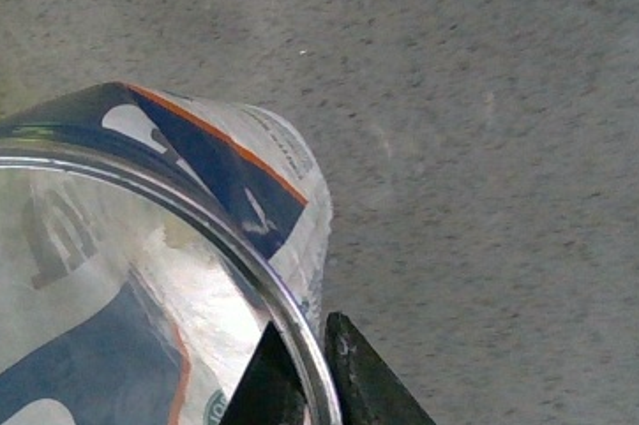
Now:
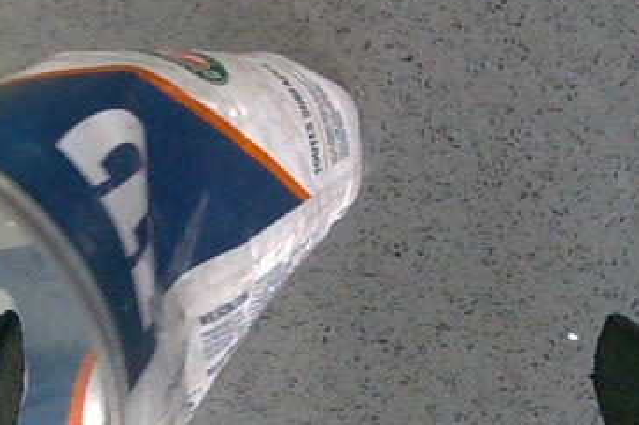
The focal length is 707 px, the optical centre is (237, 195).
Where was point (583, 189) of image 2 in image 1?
[469, 220]
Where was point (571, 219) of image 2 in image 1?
[459, 242]
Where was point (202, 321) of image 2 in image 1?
moved
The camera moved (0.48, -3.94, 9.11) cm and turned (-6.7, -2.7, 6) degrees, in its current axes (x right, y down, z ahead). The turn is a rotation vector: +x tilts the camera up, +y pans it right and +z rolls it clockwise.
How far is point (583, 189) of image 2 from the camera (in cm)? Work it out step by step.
Same point in image 1: (469, 220)
Lens distortion: small
With the camera's turn undone = (469, 220) rotated by (6.7, 2.7, -6) degrees = (505, 110)
Parallax in y = 110 - 189 = -79 px
Pixels from centre = 110 - 195 = -85 px
Depth = (focal length * move down - pixels from centre * move ahead) / parallax = (707 * (-3.94) - (-85) * 9.11) / (-79) = (-2785.58 - (-774.35)) / (-79) = -2011.23 / (-79) = 25.5 cm
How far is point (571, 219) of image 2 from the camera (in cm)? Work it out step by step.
Same point in image 1: (459, 242)
Lens distortion: small
With the camera's turn undone = (459, 242) rotated by (6.7, 2.7, -6) degrees = (496, 134)
Parallax in y = 134 - 219 = -85 px
Pixels from centre = 134 - 195 = -61 px
Depth = (focal length * move down - pixels from centre * move ahead) / parallax = (707 * (-3.94) - (-61) * 9.11) / (-85) = (-2785.58 - (-555.71)) / (-85) = -2229.87 / (-85) = 26.2 cm
